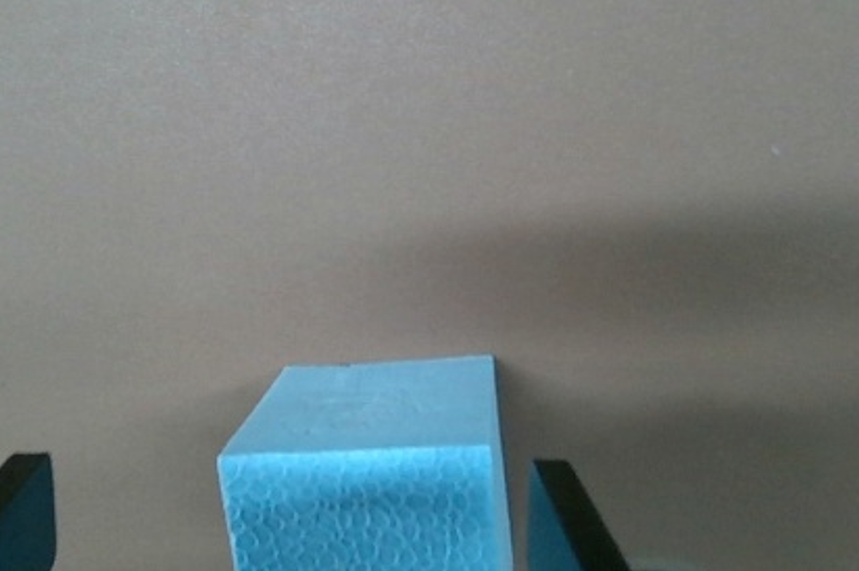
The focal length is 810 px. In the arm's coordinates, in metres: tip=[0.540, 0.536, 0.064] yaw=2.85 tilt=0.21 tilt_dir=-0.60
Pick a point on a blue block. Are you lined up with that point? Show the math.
Blue block: at (367, 524)
Spot straight below the gripper: (298, 475)
Gap right in the image: about 0.015 m
Gap up in the image: about -0.008 m
Image right, in the arm's axes = (cos(yaw), sin(yaw)) = (cos(2.85), sin(2.85)) = (-0.958, 0.287)
Image up, in the arm's axes = (-sin(yaw), cos(yaw)) = (-0.287, -0.958)
Move = gap right * image right + gap up * image up = 0.015 * (-0.958, 0.287) + (-0.008) * (-0.287, -0.958) = (-0.012, 0.012) m
Goal = tip + move = (0.540, 0.536) + (-0.012, 0.012) = (0.528, 0.548) m
Distance to move = sqrt((-0.012)^2 + 0.012^2) = 0.017 m
Lined up (within 0.02 m)? 0.017 < 0.02, so yes
